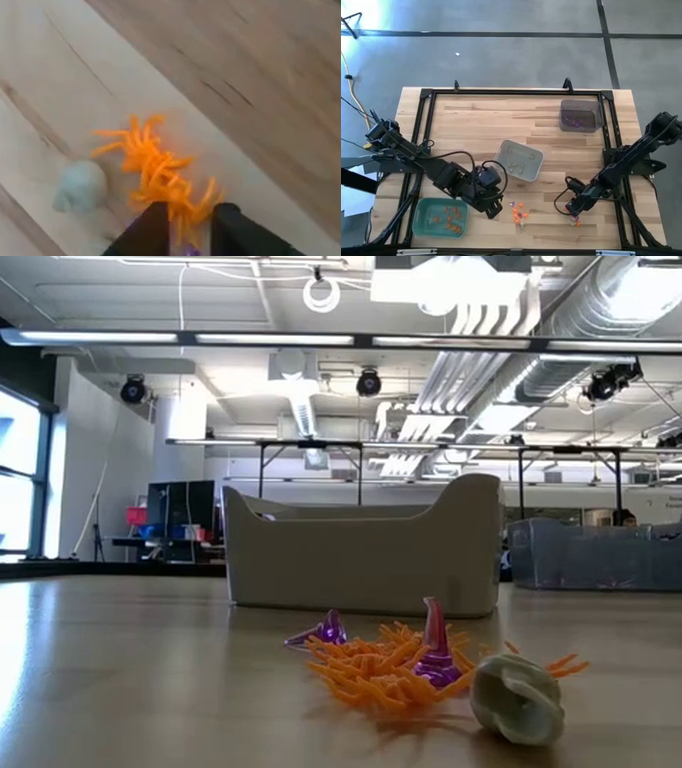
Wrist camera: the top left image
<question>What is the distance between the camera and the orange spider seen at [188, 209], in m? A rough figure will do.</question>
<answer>0.11</answer>
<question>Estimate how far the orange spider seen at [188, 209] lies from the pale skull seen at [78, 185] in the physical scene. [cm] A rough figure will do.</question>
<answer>4</answer>
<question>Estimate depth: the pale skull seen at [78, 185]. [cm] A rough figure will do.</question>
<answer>11</answer>
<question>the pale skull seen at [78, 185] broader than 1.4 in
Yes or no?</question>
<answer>no</answer>
